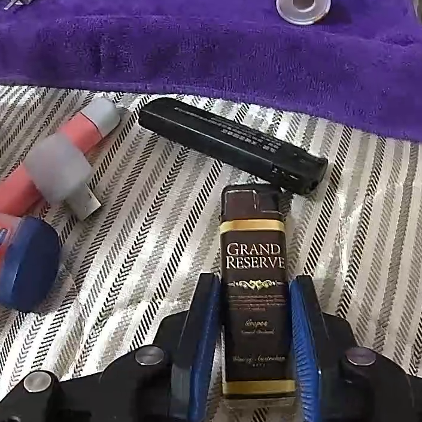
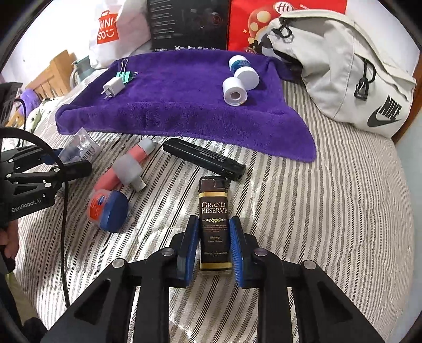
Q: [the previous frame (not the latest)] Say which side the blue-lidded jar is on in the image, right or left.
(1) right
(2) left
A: (2)
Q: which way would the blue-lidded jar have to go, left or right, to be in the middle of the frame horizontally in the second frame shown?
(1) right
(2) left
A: (1)
